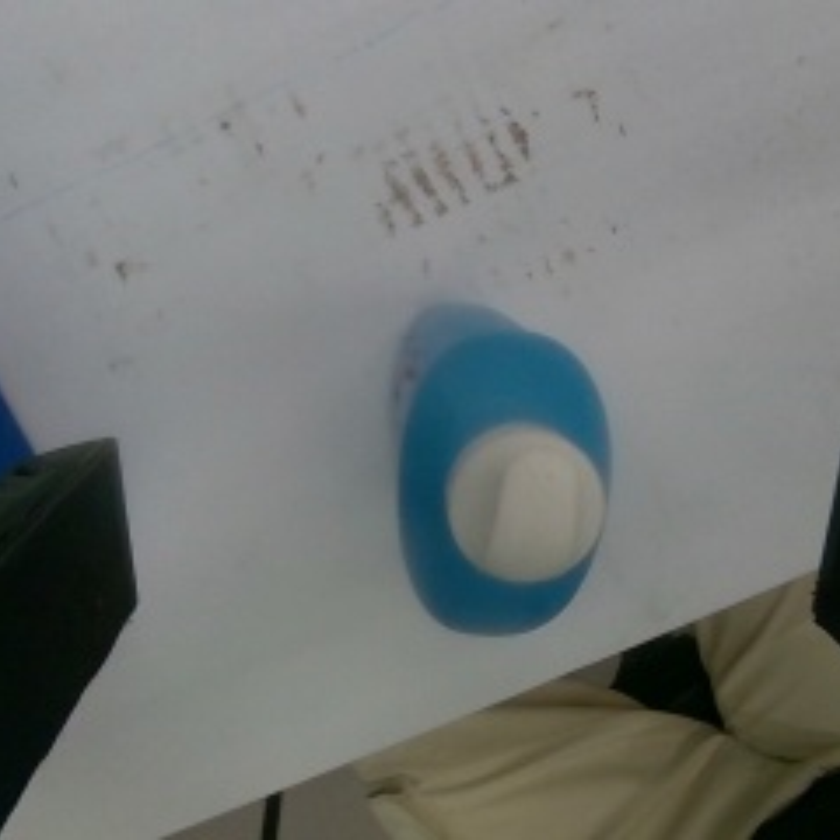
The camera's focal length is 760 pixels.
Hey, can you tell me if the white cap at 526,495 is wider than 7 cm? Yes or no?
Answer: no
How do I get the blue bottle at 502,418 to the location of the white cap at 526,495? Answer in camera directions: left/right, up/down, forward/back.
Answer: right: 0.2 cm, then down: 1.5 cm, then back: 1.9 cm
